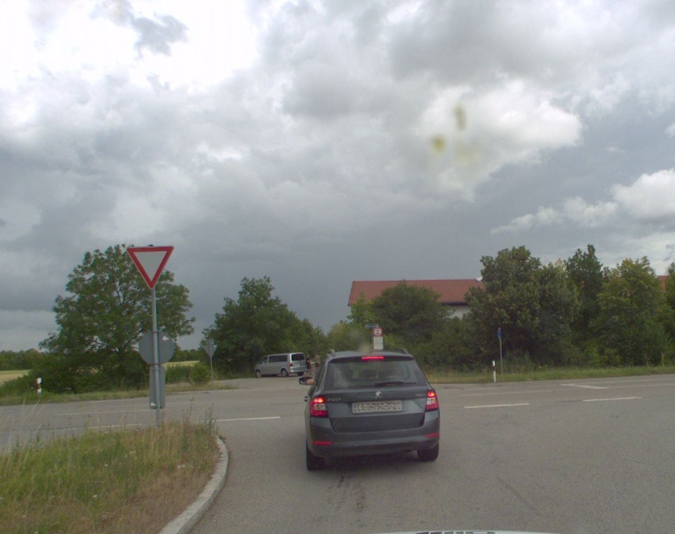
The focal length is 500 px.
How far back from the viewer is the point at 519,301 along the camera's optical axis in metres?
29.7

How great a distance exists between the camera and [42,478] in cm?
548

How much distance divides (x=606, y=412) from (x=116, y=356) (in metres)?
32.0

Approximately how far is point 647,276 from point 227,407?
27882mm

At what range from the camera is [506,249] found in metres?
32.6

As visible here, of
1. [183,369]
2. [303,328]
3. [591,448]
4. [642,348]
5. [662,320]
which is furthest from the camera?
[303,328]

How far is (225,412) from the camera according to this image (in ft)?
46.0

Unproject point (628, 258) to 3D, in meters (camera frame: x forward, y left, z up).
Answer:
(32.85, -20.71, 0.82)

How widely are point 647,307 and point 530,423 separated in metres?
28.2

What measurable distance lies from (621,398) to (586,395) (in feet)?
4.27

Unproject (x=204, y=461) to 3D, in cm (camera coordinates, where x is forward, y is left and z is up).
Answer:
(641, 158, -236)

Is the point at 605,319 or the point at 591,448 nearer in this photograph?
the point at 591,448

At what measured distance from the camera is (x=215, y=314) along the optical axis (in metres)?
47.7

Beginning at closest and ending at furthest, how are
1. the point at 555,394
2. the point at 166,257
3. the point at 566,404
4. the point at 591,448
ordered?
the point at 591,448 < the point at 166,257 < the point at 566,404 < the point at 555,394

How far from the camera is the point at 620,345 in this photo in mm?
29005

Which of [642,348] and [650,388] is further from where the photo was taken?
[642,348]

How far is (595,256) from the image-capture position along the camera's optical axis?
3884 cm

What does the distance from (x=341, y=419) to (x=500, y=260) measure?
92.3 ft

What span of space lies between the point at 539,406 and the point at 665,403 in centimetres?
278

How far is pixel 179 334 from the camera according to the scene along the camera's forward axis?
32.9 m

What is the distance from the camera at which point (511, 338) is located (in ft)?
101

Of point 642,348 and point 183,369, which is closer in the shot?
point 642,348

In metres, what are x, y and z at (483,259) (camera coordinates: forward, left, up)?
(32.77, -9.80, 0.59)
